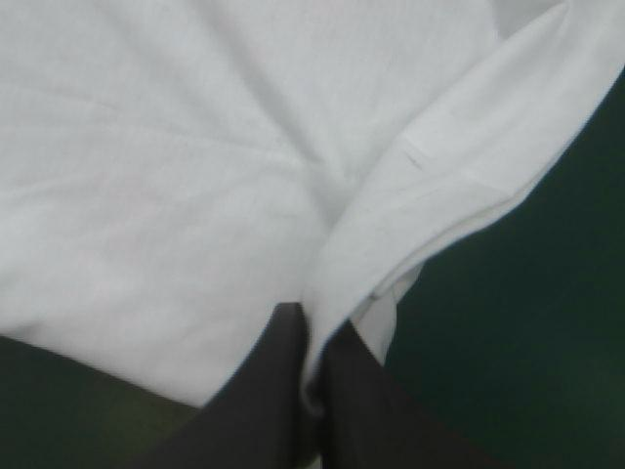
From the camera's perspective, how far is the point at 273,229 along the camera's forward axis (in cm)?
19.7

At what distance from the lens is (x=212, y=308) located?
0.648 feet

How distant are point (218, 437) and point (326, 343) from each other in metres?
0.03

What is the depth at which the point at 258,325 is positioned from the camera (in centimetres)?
20.0

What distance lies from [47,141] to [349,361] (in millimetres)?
158

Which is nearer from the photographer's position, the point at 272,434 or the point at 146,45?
the point at 272,434

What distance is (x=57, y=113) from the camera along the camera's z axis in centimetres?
18.9

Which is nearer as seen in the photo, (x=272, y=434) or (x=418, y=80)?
(x=272, y=434)

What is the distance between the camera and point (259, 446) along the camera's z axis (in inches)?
2.45

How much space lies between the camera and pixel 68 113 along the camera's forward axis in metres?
0.19

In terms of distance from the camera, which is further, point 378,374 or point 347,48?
point 347,48

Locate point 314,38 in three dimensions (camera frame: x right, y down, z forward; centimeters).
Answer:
(0.3, -6.8, 19.1)

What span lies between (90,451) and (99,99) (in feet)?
0.47

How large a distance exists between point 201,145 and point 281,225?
4.6 centimetres

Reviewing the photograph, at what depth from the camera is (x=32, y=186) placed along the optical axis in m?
0.19

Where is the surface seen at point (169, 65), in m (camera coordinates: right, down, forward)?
(-0.054, -0.056, 0.188)

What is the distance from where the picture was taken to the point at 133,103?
7.54 inches
